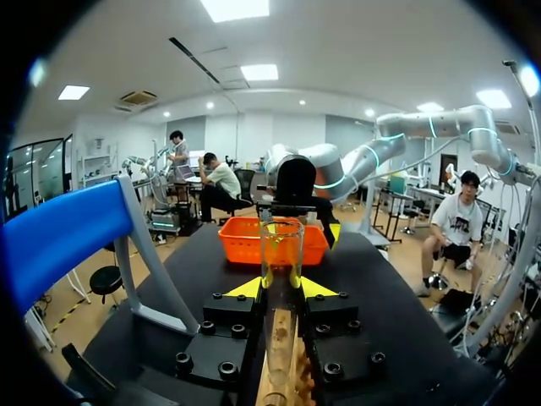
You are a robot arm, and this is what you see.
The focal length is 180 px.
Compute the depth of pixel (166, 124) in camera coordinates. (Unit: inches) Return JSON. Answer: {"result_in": 189.7}
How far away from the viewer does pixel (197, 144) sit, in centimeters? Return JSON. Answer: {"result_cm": 505.5}
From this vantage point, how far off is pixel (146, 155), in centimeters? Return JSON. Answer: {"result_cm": 433.1}
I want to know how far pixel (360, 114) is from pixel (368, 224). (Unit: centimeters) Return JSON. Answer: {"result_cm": 357.8}
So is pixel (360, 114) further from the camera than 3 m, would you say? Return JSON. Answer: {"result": true}
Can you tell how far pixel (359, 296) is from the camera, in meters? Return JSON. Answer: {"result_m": 0.353}
